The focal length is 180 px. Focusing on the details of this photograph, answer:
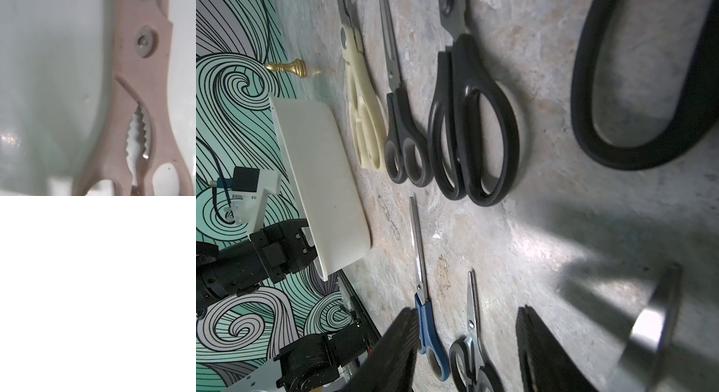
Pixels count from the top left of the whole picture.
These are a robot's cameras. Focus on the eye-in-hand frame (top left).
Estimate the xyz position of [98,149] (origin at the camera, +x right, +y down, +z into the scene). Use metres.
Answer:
(0.000, 0.025, 0.091)

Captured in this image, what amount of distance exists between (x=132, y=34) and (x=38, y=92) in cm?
4.9

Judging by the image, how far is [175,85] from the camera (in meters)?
0.095

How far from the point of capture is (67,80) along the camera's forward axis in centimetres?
8.3

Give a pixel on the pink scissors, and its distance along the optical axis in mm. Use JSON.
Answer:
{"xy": [142, 100], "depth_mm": 89}

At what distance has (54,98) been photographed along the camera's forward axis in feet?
0.277

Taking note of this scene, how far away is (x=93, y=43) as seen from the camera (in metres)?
0.081

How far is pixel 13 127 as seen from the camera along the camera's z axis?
0.273ft

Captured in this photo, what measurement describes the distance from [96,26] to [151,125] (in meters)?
0.053

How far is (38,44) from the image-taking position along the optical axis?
7.5cm

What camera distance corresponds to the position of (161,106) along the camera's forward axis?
0.093 m

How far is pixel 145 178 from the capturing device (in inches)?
3.76

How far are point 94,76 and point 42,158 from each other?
0.049 metres

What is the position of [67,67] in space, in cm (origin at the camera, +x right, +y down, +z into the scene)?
(-1.5, -1.3, 8.2)
